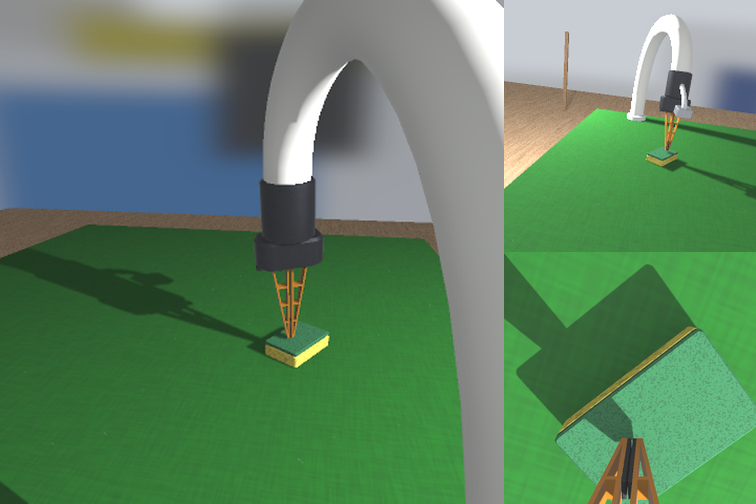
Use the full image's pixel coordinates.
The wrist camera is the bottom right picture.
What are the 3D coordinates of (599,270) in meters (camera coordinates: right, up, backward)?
(-0.016, 0.055, -0.152)

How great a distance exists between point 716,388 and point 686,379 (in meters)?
0.015

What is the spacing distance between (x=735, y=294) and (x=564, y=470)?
5.53 inches

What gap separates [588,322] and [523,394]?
2.15 inches

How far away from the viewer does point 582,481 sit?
179 mm

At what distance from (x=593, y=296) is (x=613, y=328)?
0.063ft

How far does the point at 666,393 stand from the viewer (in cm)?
14.1

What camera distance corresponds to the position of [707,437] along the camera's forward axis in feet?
0.479

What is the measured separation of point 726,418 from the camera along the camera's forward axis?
144 mm

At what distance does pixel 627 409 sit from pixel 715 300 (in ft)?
0.246

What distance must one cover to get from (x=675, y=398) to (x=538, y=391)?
0.252 feet

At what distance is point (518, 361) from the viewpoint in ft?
0.533

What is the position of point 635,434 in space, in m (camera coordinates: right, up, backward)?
(0.003, -0.028, -0.146)

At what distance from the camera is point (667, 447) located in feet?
0.483

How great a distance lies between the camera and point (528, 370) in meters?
0.163

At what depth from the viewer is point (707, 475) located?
0.178 metres

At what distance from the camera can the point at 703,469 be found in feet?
0.582

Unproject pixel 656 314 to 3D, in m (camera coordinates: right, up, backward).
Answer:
(0.014, 0.034, -0.157)
